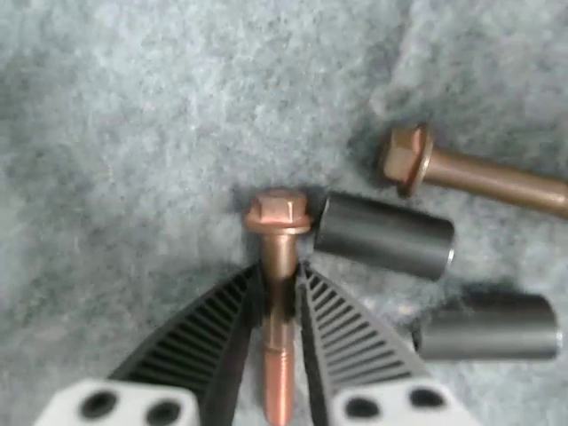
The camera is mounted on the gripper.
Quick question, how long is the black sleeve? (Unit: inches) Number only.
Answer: 1.3
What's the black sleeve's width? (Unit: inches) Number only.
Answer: 0.7
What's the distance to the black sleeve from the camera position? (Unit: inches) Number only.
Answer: 4.0
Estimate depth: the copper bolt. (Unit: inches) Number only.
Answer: 4.4
